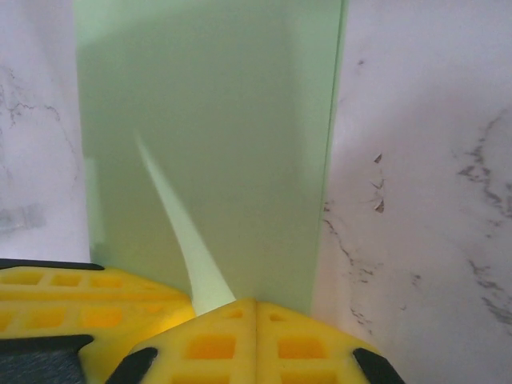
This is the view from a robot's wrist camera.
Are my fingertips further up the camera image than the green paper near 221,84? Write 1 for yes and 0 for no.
0.

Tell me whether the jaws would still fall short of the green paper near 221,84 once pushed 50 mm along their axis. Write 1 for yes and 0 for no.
0

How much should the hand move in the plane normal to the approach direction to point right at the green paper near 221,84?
It's 11 mm to the left and 63 mm up in the gripper's frame.

